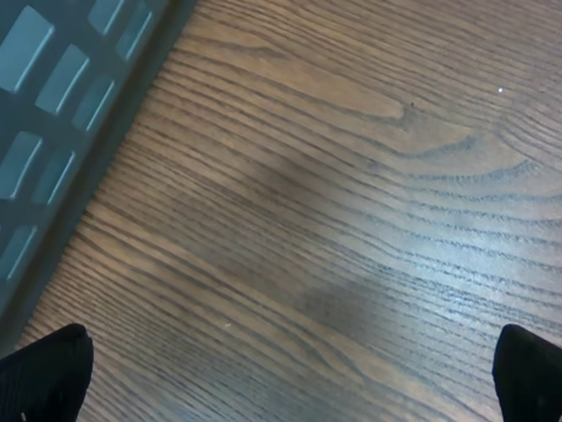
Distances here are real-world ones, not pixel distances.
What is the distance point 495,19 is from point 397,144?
0.296 ft

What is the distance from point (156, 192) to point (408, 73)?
156 mm

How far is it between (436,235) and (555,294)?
0.211ft

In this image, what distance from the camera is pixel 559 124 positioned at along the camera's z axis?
0.195 metres

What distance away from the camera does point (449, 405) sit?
18.3 cm

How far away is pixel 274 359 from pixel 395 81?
163mm

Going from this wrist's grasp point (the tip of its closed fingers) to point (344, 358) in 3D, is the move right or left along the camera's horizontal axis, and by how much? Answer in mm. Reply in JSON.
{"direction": "right", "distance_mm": 31}

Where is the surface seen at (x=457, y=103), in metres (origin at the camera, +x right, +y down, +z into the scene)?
(0.095, -0.058, 0.203)

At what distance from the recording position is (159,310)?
20.7cm

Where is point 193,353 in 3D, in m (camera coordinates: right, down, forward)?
(-0.046, 0.076, 0.202)

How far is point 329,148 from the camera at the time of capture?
0.683 feet

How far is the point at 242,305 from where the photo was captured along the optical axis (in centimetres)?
20.2

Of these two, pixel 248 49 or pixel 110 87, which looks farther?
pixel 248 49

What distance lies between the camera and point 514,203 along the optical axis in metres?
0.192

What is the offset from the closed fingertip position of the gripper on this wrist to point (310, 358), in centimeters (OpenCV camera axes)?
(1.4, 4.1, 9.9)

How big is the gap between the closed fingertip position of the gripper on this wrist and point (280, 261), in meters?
0.108

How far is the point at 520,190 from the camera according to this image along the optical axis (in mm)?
193

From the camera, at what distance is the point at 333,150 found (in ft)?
0.682

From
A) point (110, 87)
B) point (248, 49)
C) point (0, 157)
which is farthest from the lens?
point (248, 49)

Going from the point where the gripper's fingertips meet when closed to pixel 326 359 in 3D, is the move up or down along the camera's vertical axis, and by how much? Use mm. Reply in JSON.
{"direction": "down", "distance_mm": 41}

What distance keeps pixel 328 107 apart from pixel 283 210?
0.063m

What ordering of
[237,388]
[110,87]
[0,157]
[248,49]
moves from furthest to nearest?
[248,49], [237,388], [110,87], [0,157]

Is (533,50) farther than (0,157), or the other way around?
(533,50)

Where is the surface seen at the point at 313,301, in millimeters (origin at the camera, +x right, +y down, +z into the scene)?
(17, 47, 198)

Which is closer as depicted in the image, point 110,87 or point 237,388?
point 110,87

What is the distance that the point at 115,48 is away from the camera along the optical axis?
16.4 cm

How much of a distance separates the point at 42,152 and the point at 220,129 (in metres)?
0.091
